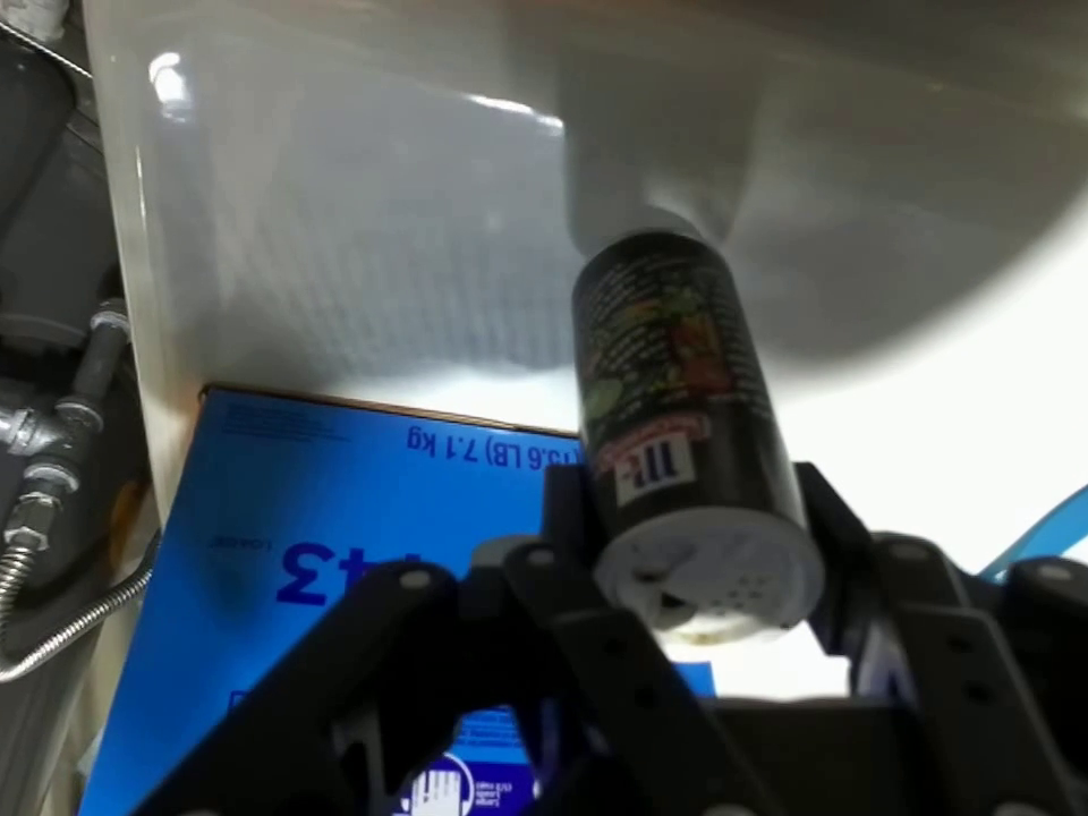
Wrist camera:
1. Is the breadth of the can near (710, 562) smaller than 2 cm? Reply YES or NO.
NO
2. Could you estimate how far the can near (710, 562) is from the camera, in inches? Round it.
6 in
